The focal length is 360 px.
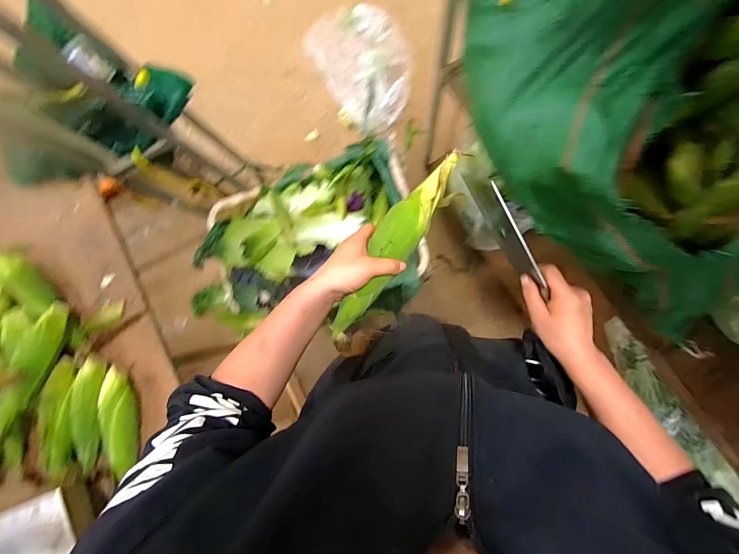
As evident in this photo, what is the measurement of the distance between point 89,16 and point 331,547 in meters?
2.006

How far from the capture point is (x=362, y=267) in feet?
1.593

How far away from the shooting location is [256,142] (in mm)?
1562

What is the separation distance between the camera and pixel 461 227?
1390 millimetres

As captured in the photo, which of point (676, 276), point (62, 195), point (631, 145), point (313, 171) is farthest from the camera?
point (313, 171)

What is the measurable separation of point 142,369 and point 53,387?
0.501 ft

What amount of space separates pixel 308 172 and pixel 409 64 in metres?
0.658

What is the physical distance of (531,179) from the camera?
0.609m

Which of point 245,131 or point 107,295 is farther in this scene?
point 245,131

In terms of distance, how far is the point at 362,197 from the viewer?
1.211 meters

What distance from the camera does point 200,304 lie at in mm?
1490

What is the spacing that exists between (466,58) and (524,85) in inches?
5.64

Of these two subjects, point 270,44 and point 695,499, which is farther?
point 270,44

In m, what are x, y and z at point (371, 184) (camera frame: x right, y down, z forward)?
(0.007, -0.327, 1.260)

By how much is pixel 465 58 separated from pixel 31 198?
98.2cm

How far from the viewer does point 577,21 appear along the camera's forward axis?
1.749 feet

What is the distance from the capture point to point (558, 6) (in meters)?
0.541

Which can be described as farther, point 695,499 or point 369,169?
point 369,169

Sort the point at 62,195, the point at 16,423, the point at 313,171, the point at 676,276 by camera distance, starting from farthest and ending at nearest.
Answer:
the point at 313,171 → the point at 62,195 → the point at 16,423 → the point at 676,276

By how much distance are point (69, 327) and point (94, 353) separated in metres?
0.072

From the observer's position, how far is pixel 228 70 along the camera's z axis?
1.547 meters

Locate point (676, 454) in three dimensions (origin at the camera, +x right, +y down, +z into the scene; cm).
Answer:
(33.5, 19.4, 39.1)

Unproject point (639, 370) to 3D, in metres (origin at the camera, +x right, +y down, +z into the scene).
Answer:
(0.771, 0.268, 1.021)
